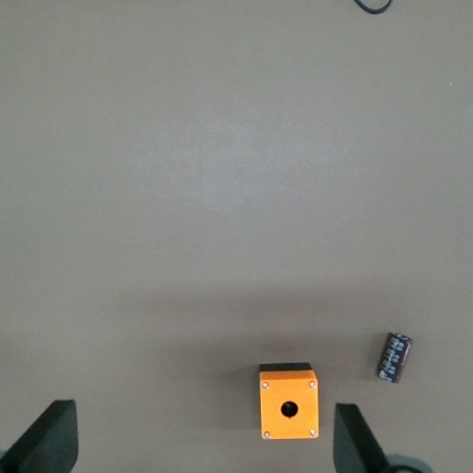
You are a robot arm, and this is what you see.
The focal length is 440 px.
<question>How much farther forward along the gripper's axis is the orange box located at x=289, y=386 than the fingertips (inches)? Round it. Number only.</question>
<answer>15</answer>
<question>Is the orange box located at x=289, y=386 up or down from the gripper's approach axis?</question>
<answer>down</answer>
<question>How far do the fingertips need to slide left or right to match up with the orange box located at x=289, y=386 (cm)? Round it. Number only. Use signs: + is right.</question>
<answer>8</answer>
